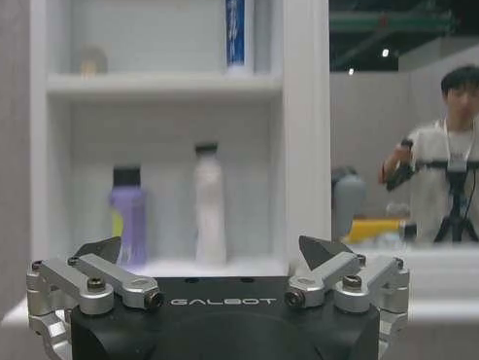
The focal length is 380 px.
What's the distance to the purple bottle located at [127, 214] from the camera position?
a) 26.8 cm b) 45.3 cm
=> b
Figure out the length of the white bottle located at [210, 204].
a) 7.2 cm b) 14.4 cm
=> b
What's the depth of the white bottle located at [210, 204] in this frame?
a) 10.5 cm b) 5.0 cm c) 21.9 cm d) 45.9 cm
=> d
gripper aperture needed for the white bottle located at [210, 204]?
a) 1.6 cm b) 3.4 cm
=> b
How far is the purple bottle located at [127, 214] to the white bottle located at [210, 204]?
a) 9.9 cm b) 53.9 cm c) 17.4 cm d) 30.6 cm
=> a
